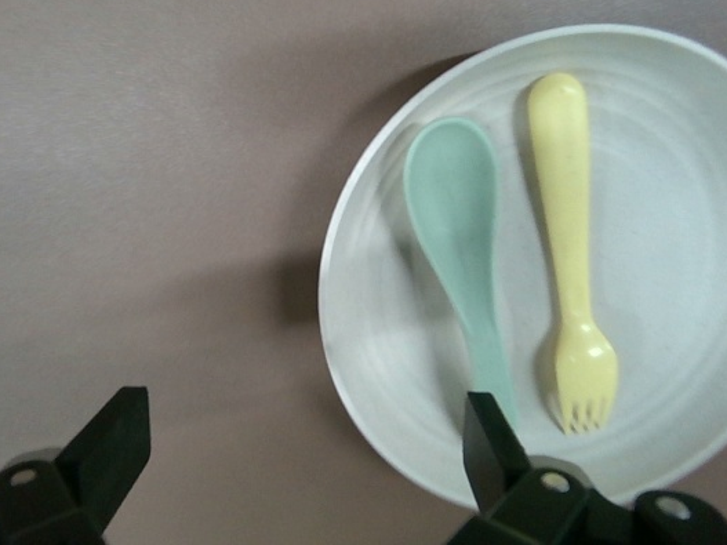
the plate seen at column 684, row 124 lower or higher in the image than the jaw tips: higher
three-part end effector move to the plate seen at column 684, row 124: 15.0 centimetres right, 9.6 centimetres up, 6.0 centimetres forward
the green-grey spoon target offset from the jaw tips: 5.1 centimetres right, 8.0 centimetres up, 4.2 centimetres forward
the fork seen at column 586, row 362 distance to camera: 22.7 centimetres
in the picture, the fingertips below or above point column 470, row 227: below
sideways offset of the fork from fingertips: 11.5 centimetres right
